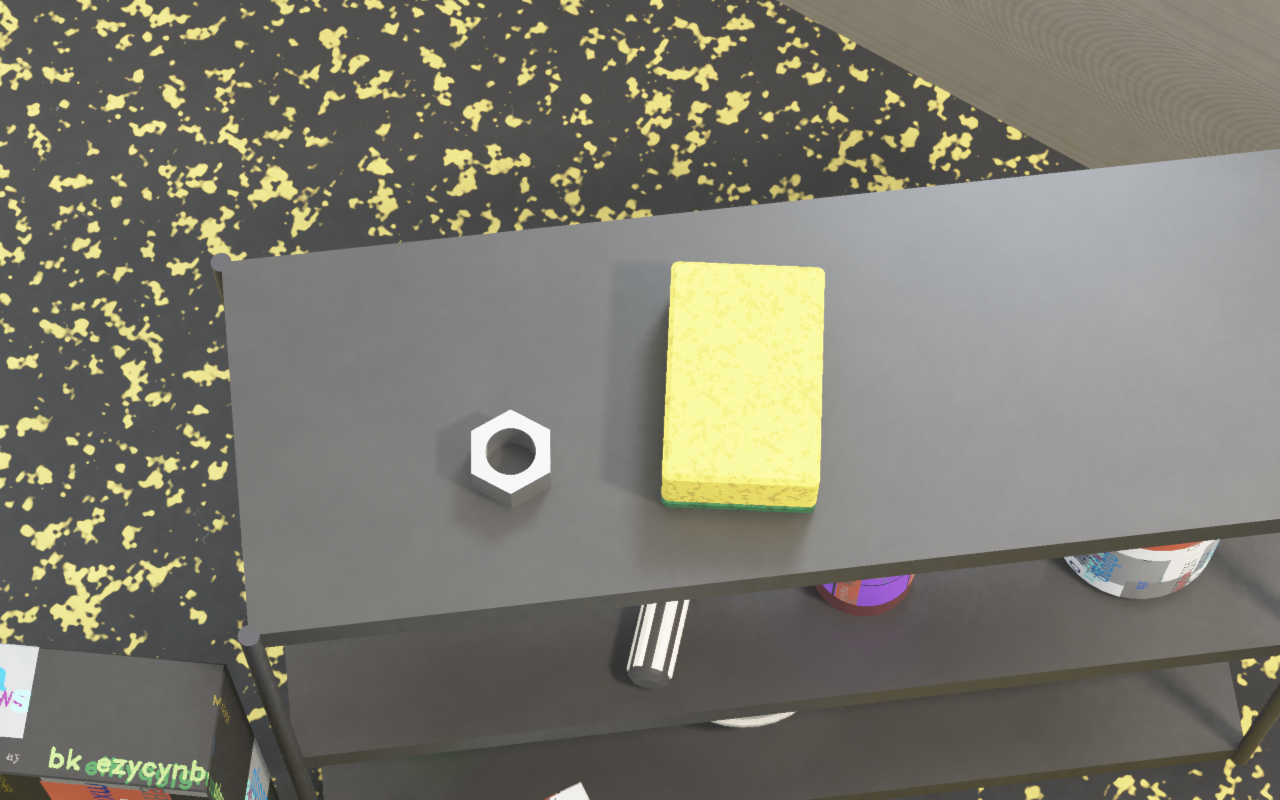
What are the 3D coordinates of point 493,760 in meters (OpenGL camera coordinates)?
(-0.076, -0.187, -1.553)

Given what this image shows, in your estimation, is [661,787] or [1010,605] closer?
[1010,605]

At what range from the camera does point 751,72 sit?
173.3 cm

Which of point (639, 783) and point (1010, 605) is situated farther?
point (639, 783)

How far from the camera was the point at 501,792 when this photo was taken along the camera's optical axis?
1.546m

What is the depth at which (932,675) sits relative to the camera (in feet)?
4.551

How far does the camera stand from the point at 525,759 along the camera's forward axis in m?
1.553

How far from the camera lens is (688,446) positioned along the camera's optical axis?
120.5cm

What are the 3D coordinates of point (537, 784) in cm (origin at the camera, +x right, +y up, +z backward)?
(-5.3, -19.9, -154.8)

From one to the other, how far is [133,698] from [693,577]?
24.0 cm

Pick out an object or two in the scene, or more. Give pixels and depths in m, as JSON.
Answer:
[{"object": "sponge", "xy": [743, 387], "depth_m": 1.215}]

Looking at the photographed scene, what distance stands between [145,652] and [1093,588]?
514 millimetres

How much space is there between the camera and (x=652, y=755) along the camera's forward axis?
1554mm

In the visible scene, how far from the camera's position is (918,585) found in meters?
1.404

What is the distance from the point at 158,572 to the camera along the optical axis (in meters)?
1.611

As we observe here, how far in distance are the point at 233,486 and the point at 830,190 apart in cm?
37.6

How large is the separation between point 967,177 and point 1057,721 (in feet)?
1.081
